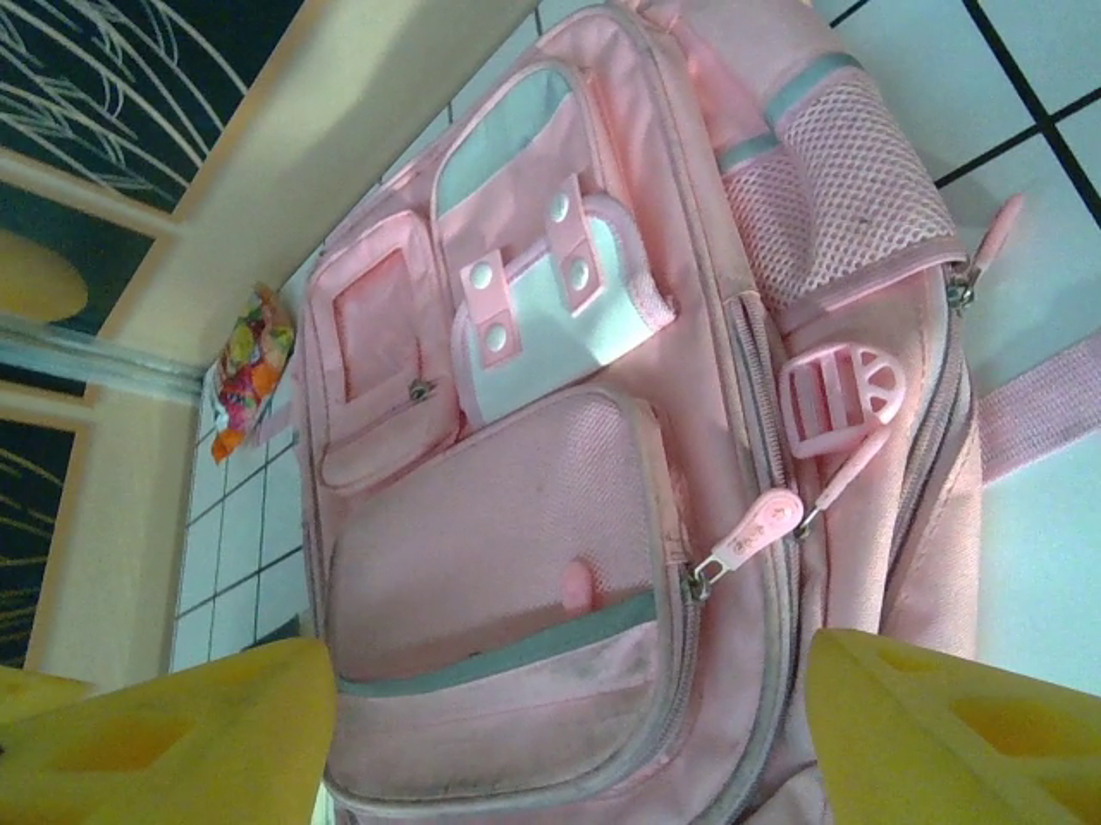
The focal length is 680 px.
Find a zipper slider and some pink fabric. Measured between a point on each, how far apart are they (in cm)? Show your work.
Zipper slider: at (775, 516), depth ~ 20.5 cm
Pink fabric: at (1050, 404), depth ~ 20.2 cm
Gap in the image plane ~ 8.9 cm
Depth gap = 20.5 - 20.2 = 0.3 cm
Distance = sqrt(gap in the image plane**2 + depth gap**2) = sqrt(8.9**2 + 0.3**2) = 8.9 cm
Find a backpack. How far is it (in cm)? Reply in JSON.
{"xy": [637, 411], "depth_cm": 24.2}
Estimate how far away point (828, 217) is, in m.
0.229
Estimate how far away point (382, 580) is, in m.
0.334
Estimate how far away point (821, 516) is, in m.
0.207
